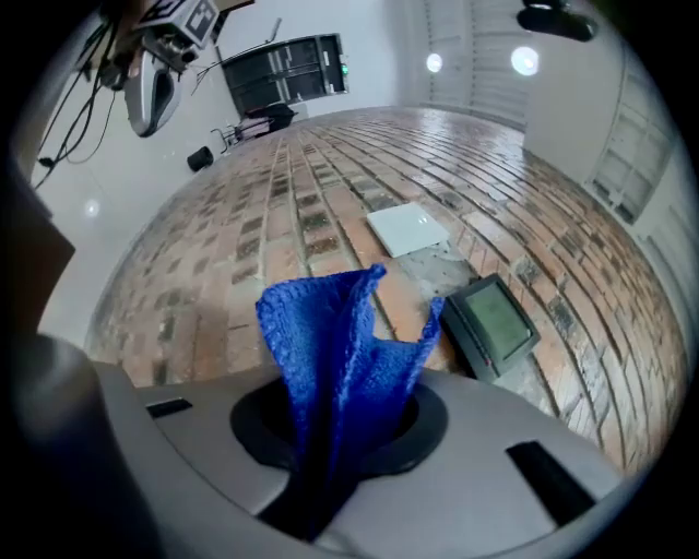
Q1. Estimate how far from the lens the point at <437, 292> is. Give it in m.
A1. 0.164

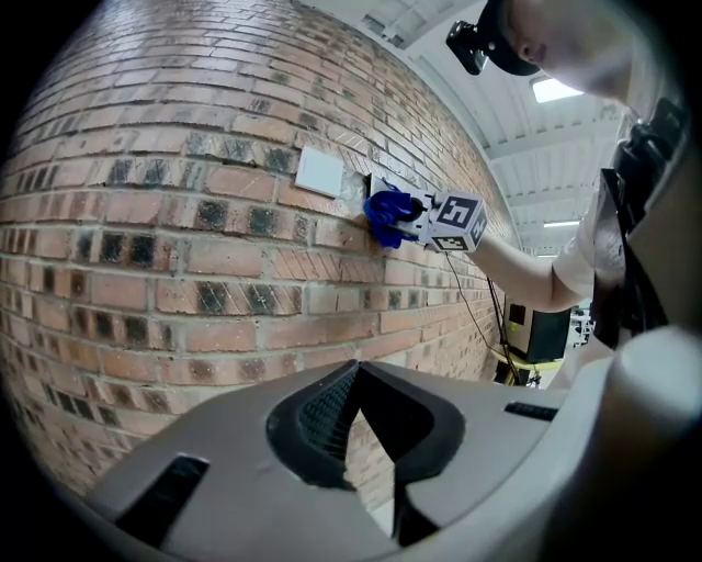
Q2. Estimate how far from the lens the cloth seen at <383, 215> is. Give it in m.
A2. 0.286

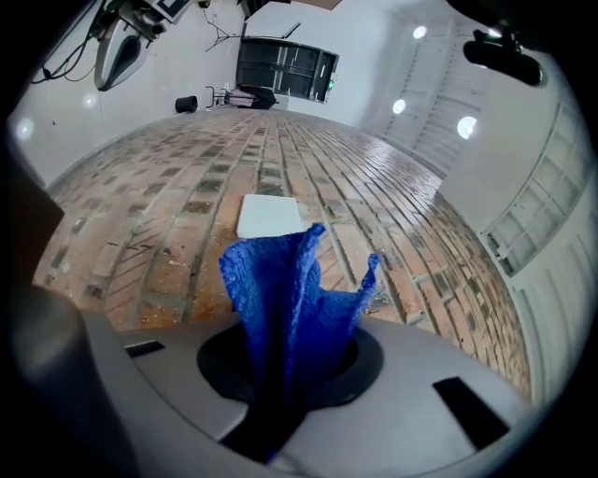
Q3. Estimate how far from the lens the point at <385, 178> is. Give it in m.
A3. 0.492

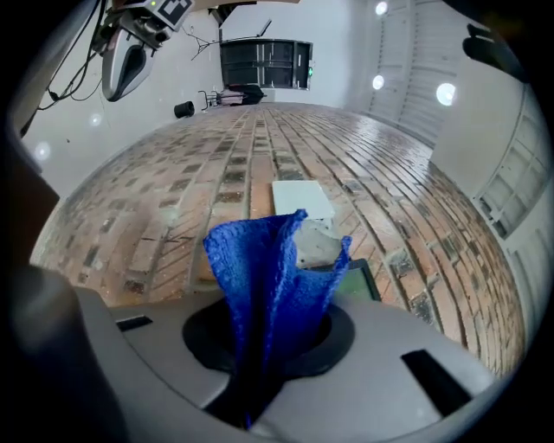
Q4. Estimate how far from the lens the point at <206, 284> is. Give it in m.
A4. 0.124

